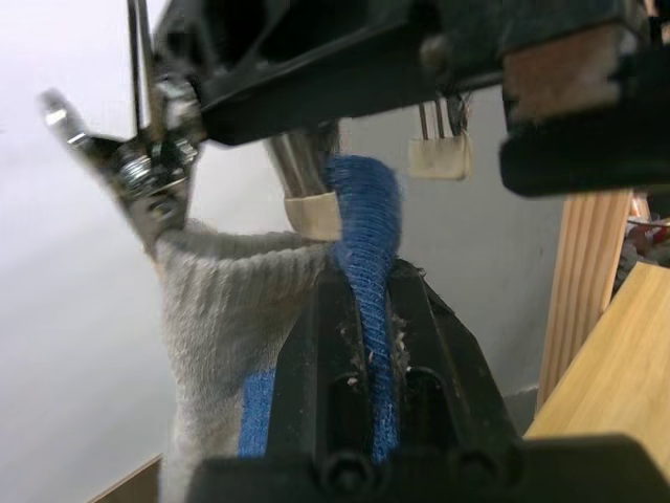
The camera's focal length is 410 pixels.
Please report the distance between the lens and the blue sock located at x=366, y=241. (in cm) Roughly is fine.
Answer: 9 cm
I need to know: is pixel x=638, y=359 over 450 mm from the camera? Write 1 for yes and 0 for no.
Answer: 0
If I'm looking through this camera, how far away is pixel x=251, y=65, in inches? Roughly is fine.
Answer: 3 in
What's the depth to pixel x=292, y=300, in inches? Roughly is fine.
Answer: 4 in
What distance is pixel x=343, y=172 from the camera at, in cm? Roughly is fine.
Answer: 9 cm
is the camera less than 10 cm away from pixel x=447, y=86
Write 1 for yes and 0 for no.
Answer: 1
